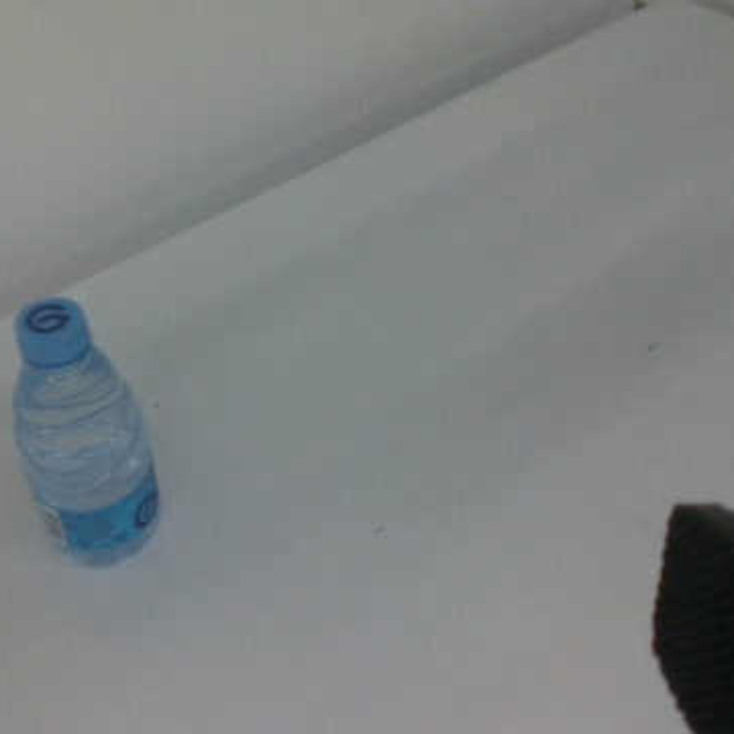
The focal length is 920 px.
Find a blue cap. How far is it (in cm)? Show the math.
Position in the image: (49, 319)
Opposite edges: (19, 341), (87, 324)
Size in pixels = √((87 − 19)² + (341 − 324)²) = 70 px
Real size ≈ 2.9 cm
Distance = focal length × real size ÷ size in pixels = 920 × 2.9 ÷ 70 = 38.1 cm
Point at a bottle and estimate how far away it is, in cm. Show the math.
Position in the image: (82, 437)
Opposite edges: (20, 446), (140, 416)
Size in pixels = √((140 − 20)² + (446 − 416)²) = 124 px
Real size ≈ 5.9 cm
Distance = focal length × real size ÷ size in pixels = 920 × 5.9 ÷ 124 = 43.8 cm
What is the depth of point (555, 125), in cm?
73.9
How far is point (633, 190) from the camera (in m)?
0.677
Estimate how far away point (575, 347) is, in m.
0.581
